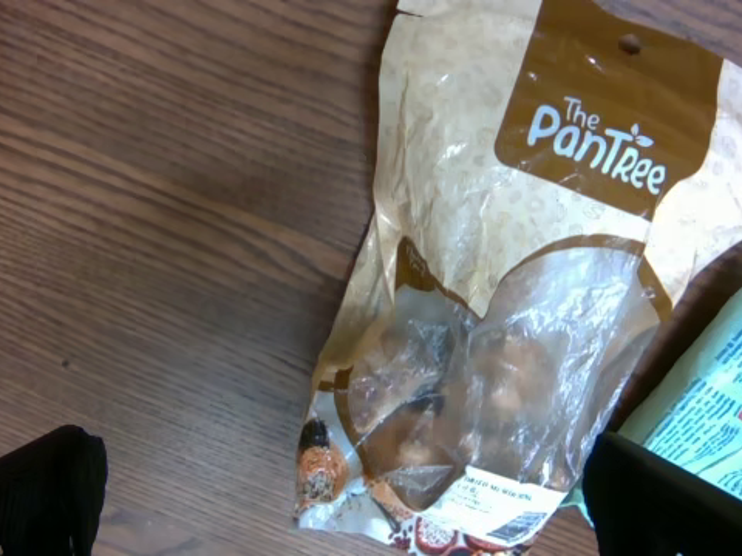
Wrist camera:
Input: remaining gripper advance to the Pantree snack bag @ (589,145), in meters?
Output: approx. 0.089 meters
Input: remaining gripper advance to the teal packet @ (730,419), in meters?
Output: approx. 0.074 meters
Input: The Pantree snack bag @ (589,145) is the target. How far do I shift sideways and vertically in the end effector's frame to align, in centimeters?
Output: 8.1 centimeters to the right, 4.1 centimeters up
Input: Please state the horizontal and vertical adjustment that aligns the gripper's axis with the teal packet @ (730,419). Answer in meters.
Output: 0.149 meters to the right, 0.058 meters down
